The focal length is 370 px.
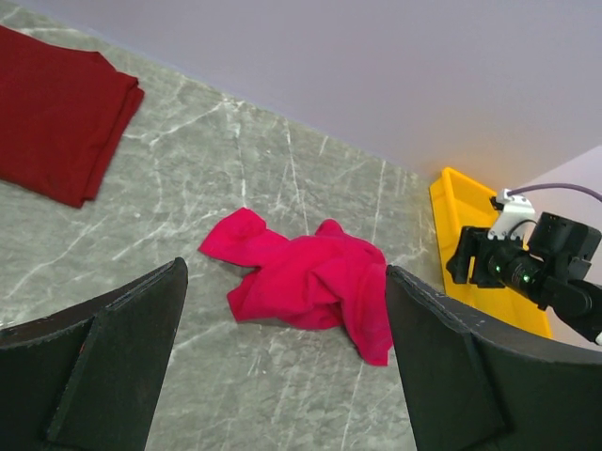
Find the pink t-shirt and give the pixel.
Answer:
(306,283)

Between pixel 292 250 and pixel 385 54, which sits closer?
pixel 292 250

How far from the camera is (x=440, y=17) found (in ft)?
1.734

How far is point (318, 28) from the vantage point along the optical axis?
543mm

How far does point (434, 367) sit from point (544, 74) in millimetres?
705

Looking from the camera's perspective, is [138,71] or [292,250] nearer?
[292,250]

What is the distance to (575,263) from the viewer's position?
0.476 meters

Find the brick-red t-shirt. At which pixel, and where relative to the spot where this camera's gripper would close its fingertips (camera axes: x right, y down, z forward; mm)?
[56,113], offset (-292, -159, 297)

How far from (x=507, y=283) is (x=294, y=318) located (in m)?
0.317

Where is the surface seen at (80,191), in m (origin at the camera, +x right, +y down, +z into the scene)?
(-0.256, -0.043, 0.427)

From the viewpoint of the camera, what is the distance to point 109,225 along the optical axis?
1.453 ft

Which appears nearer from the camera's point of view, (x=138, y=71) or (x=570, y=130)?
(x=138, y=71)

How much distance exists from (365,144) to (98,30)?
50.2cm

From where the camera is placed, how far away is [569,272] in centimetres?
47.7

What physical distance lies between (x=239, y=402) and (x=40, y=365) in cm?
41.1

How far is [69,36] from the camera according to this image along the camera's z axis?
0.523 m

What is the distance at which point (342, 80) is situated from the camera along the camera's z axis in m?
0.624

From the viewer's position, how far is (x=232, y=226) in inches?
20.42

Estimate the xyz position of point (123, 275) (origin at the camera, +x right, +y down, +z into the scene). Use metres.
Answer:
(-0.205, 0.056, 0.427)
